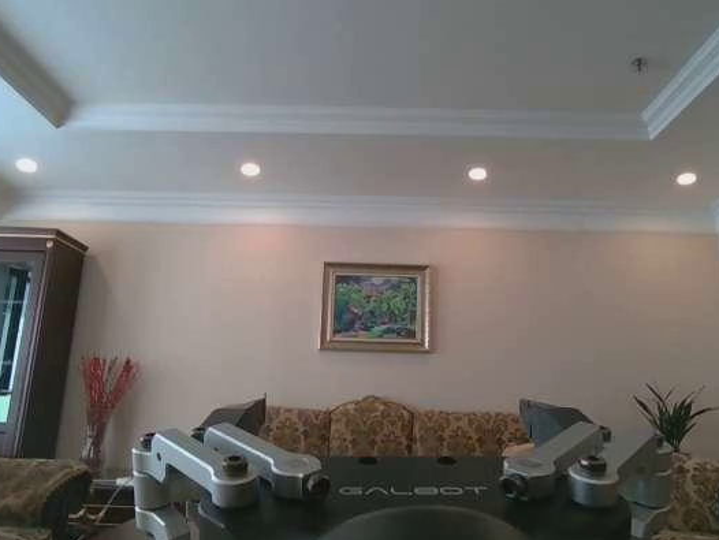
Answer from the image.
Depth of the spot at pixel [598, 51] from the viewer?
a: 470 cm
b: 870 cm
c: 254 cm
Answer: c
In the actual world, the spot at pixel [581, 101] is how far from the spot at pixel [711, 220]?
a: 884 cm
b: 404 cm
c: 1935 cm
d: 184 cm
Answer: d
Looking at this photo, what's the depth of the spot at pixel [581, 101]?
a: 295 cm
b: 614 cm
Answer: a
